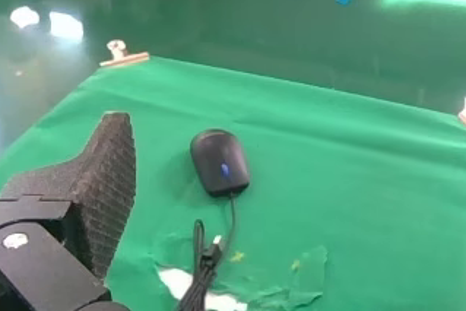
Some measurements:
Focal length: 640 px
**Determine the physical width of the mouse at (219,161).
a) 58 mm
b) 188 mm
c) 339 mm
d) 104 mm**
a

